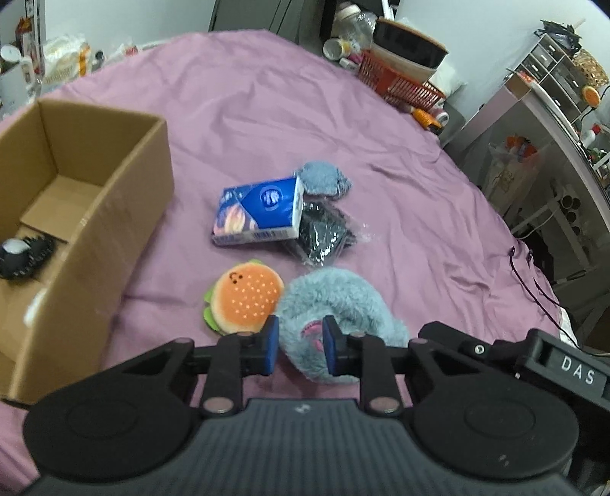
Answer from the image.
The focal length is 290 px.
Locate the blue tissue pack and estimate the distance from the camera (cm).
<261, 216>, 21.5 cm

closer to camera: the point at <131, 223> or the point at <533, 336>?
the point at <533, 336>

Locate a purple bedsheet and estimate the distance from the camera (cm).
<267, 115>, 34.6 cm

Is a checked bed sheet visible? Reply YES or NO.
NO

How far is the open brown cardboard box seen at <95, 214> from where the picture was taken?
11.9 cm

Can you tell how far the point at <492, 422> is from the camera?
4.5 cm

Give the pixel coordinates of a small blue-grey cloth.
<322, 179>

